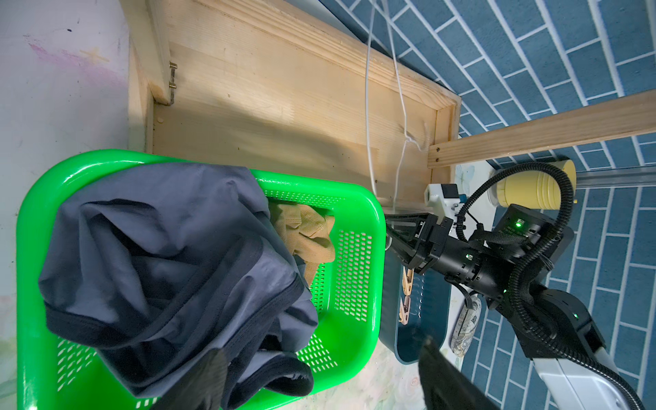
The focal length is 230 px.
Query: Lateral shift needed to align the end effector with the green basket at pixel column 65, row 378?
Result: left 22.7 cm
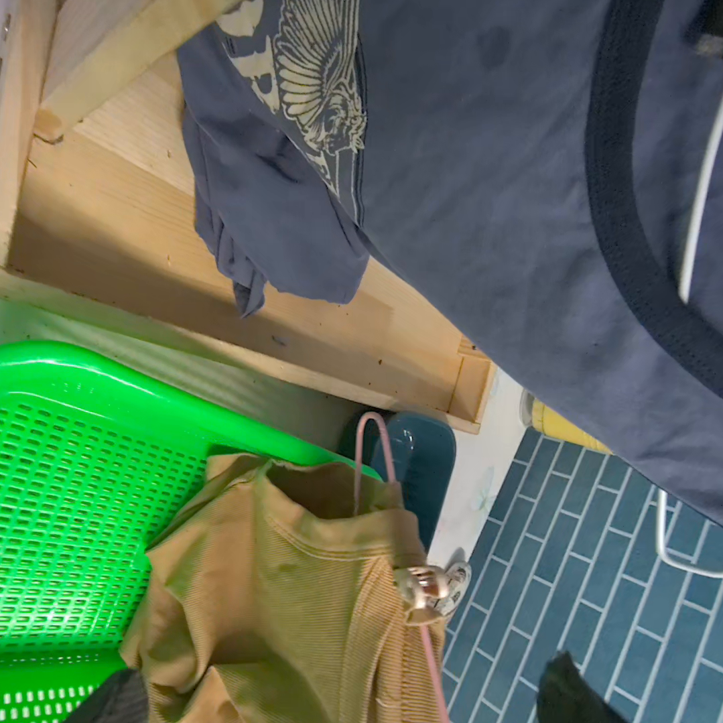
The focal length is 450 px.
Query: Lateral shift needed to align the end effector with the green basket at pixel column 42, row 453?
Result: left 20.6 cm
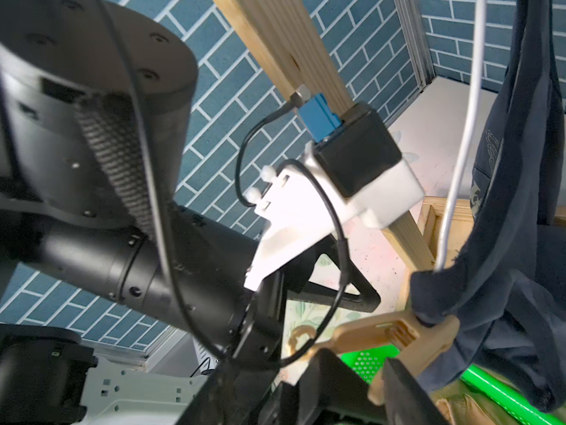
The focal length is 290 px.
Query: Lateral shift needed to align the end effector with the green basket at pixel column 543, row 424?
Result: right 25.2 cm
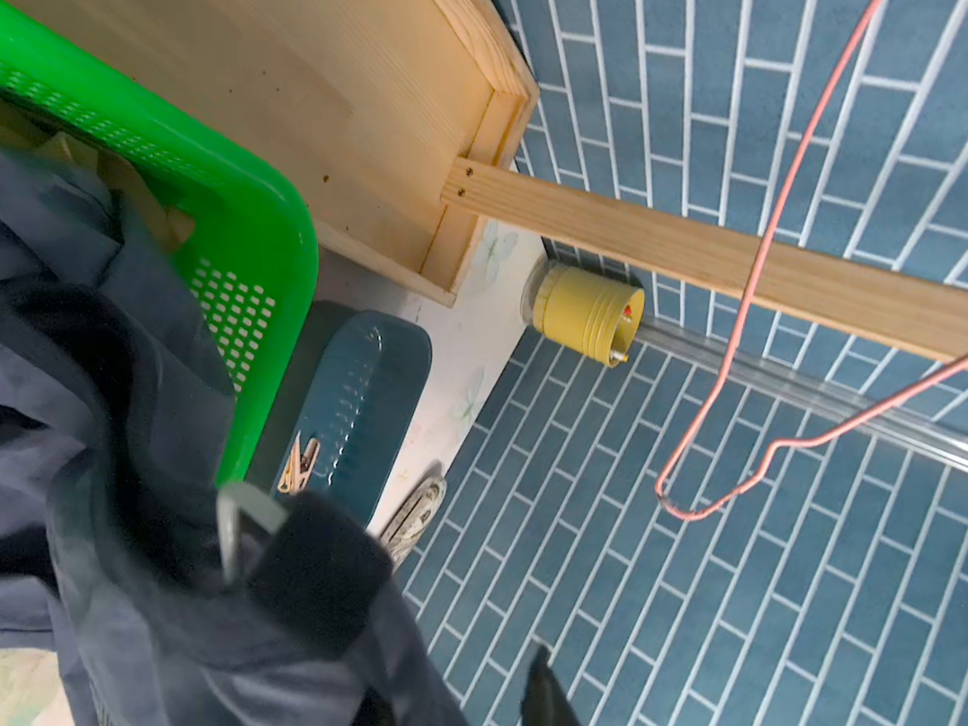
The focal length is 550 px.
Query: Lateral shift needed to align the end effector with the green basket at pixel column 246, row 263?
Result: left 14.1 cm
